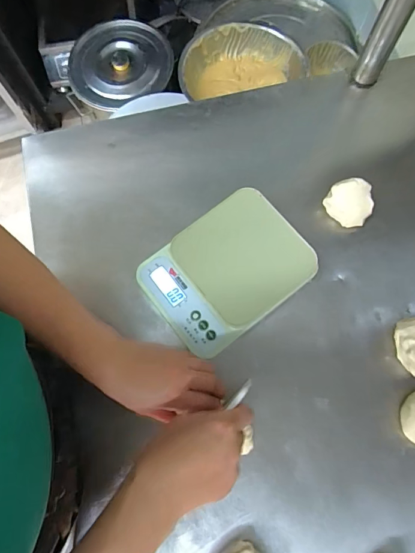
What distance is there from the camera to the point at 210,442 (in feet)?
1.032

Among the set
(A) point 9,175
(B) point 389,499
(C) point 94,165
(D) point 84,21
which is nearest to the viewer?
(B) point 389,499

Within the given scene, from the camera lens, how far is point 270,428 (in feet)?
1.429

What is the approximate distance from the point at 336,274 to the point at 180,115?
1.068ft

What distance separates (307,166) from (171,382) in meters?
0.465

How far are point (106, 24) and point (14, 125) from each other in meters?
0.500

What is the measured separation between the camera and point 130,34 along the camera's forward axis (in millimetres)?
1148

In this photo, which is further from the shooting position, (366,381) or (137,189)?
(137,189)

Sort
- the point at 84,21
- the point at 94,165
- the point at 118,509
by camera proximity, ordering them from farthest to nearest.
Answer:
the point at 84,21 → the point at 94,165 → the point at 118,509

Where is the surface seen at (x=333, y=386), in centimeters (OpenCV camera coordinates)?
(15.5, 13.5, 45.1)

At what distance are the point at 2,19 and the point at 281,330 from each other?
1.444 metres

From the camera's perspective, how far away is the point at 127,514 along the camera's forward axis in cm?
28.2

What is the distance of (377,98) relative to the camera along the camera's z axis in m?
0.578

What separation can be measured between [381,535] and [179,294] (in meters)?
0.348

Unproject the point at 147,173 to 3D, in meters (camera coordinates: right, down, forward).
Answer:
(-0.101, -0.173, 0.615)

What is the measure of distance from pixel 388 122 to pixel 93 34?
101.7 cm

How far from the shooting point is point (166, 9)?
1310mm

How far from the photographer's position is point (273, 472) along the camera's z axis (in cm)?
42.1

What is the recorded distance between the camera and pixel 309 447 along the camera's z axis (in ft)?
1.400

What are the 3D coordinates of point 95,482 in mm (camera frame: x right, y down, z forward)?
(-124, 228, 406)

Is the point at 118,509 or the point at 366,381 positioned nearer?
the point at 118,509

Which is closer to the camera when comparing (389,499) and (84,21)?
(389,499)

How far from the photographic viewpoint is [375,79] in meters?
0.541
